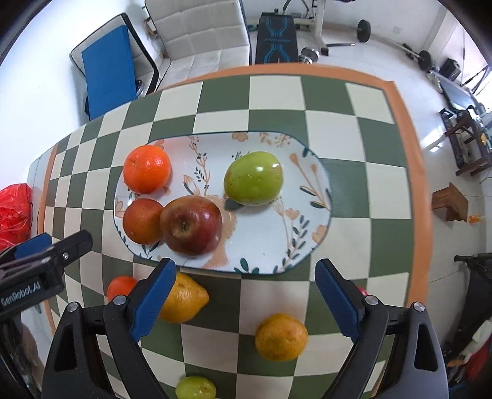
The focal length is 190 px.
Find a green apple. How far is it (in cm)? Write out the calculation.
Position in the image: (252, 177)
Edge pixels: (224, 178), (283, 178)
Span in pixels = 283 − 224 = 59 px
Real span ≈ 5.8 cm
Depth = focal length × real span ÷ span in pixels = 190 × 5.8 ÷ 59 = 18.7 cm
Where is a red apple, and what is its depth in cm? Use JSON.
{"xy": [191, 225], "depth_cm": 16.6}
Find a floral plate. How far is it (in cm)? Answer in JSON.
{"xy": [271, 245], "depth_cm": 20.5}
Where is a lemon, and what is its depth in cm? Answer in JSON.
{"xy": [181, 302], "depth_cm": 17.1}
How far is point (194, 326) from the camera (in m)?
0.212
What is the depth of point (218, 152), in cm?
22.7
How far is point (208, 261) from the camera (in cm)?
19.9
